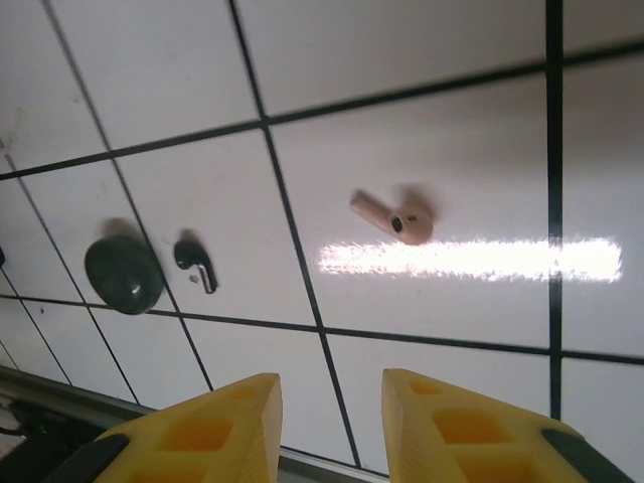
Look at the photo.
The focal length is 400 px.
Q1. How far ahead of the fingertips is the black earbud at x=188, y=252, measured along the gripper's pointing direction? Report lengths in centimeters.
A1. 11.4cm

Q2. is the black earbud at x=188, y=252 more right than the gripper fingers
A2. No

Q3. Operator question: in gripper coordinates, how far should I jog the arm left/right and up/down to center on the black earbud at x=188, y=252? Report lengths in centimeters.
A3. Left: 7.1cm, down: 2.2cm

